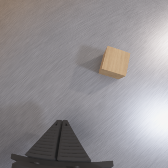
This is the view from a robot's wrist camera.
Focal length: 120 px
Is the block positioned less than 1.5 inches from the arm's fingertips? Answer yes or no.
No
